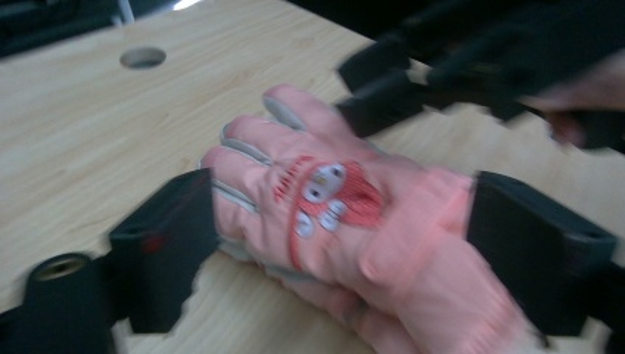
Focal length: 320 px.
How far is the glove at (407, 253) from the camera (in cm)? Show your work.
Real size ≈ 18.8 cm
Edges: (223, 132), (519, 328)
Size in the image = √((519 − 223)² + (328 − 132)²) = 355 px
Depth = focal length × real size / size in the image = 320 × 18.8 / 355 = 16.9 cm
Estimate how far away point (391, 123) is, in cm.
15.3
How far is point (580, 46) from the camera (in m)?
0.107
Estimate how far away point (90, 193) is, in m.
0.244
